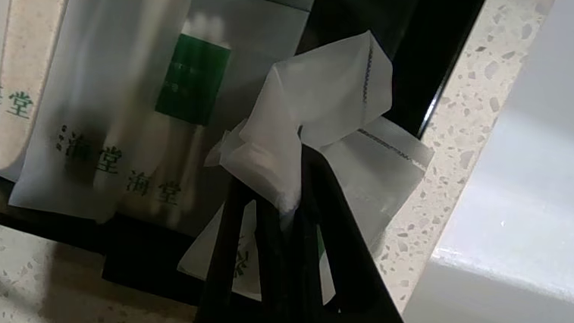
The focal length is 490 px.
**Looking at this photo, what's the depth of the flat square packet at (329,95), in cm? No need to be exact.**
13 cm

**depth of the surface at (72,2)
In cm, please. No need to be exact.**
16 cm

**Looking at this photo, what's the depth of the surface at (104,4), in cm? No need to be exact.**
16 cm

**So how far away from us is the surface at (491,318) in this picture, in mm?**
312 mm

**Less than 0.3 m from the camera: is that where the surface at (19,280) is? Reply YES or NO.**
YES

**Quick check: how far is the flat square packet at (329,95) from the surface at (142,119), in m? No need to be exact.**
0.07 m

